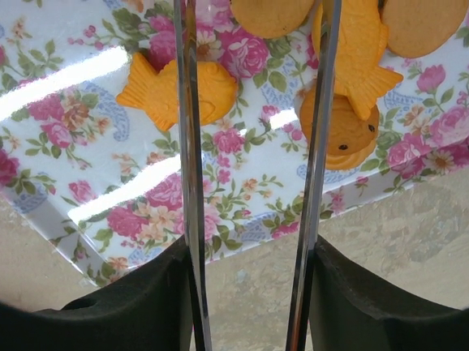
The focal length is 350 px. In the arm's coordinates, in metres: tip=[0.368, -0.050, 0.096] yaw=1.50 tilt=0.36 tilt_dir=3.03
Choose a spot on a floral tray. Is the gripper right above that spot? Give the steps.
Floral tray: at (17, 66)
Where the gripper would land: (250, 158)
Gap right in the image ≈ -0.123 m
Gap up in the image ≈ 0.056 m
Image right, in the arm's axes = (cos(yaw), sin(yaw)) = (cos(1.50), sin(1.50)) = (0.071, 0.997)
Image up, in the arm's axes = (-sin(yaw), cos(yaw)) = (-0.997, 0.071)
Move = gap right · image right + gap up · image up = -0.123 · (0.071, 0.997) + 0.056 · (-0.997, 0.071) = (-0.065, -0.119) m
New position = tip + move = (0.368, -0.050) + (-0.065, -0.119) = (0.303, -0.169) m
Length of the move = √((-0.065)² + (-0.119)²) = 0.136 m
Lined up (within 0.02 m)? 0.136 ≥ 0.02, so no
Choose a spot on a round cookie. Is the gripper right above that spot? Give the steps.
Round cookie: at (268, 18)
Where the gripper would land: (250, 158)
Gap right in the image ≈ 0.009 m
Gap up in the image ≈ 0.079 m
Image right, in the arm's axes = (cos(yaw), sin(yaw)) = (cos(1.50), sin(1.50)) = (0.071, 0.997)
Image up, in the arm's axes = (-sin(yaw), cos(yaw)) = (-0.997, 0.071)
Move = gap right · image right + gap up · image up = 0.009 · (0.071, 0.997) + 0.079 · (-0.997, 0.071) = (-0.078, 0.015) m
New position = tip + move = (0.368, -0.050) + (-0.078, 0.015) = (0.290, -0.035) m
Length of the move = √((-0.078)² + 0.015²) = 0.079 m
Lined up (within 0.02 m)? 0.079 ≥ 0.02, so no
